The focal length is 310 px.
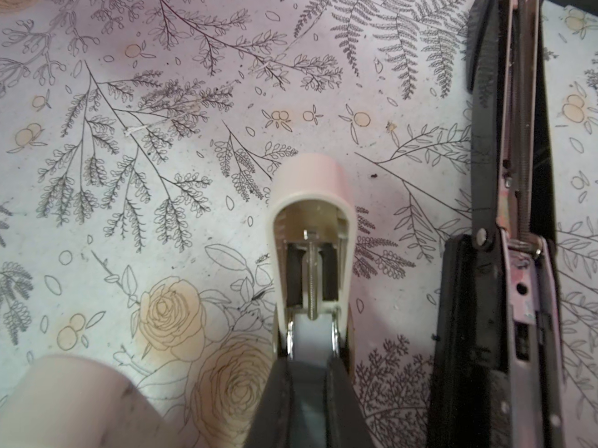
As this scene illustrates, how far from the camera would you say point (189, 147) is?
15.3 centimetres

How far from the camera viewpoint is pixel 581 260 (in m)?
0.13

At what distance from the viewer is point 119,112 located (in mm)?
161

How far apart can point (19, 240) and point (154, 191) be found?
0.06 metres

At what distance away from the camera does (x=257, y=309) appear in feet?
0.43

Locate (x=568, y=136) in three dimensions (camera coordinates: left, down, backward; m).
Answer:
(-0.135, -0.041, -0.145)

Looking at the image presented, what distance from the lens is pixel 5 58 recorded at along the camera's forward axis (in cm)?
17.4

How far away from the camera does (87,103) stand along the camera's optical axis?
0.16 m

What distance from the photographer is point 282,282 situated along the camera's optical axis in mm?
90

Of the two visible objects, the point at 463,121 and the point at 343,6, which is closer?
the point at 463,121

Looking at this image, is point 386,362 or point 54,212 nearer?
point 386,362

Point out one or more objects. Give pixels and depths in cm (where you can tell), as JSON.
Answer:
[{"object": "small cream stapler", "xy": [310, 193]}, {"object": "black stapler", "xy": [505, 127], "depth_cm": 11.8}]

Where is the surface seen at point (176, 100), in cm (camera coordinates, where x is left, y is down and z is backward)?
(6.5, -6.2, -16.1)

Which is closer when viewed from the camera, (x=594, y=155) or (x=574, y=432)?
(x=574, y=432)

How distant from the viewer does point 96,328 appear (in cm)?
13.2

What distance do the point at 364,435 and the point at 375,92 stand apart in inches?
5.61

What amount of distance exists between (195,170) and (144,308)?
0.06 m

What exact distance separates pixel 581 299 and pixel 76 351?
20.9 cm
